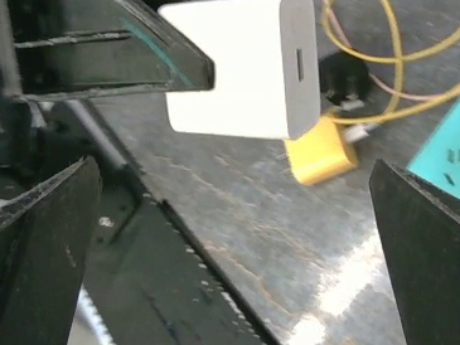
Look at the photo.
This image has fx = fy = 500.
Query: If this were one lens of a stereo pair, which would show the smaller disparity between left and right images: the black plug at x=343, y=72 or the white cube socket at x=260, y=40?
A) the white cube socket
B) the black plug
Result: B)
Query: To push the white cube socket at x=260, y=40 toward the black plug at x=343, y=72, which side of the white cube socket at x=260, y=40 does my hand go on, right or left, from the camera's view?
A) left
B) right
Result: A)
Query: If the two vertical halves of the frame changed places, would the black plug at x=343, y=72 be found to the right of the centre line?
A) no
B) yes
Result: A)
